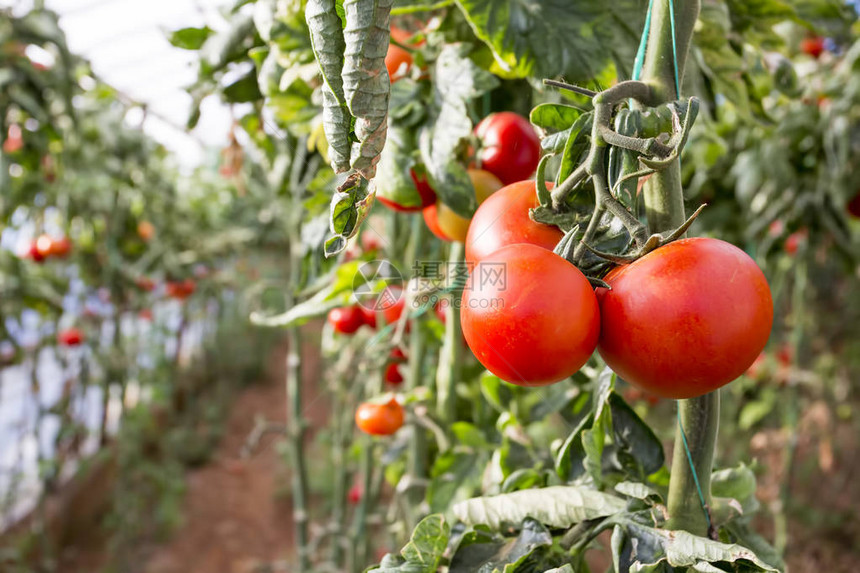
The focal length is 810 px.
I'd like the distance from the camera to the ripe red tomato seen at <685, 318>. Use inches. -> 13.7 in
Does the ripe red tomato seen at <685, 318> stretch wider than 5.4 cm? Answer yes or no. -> Yes
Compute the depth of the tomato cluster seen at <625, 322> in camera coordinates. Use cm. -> 35.9 cm
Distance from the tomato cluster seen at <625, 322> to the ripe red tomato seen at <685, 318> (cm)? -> 2.6 cm
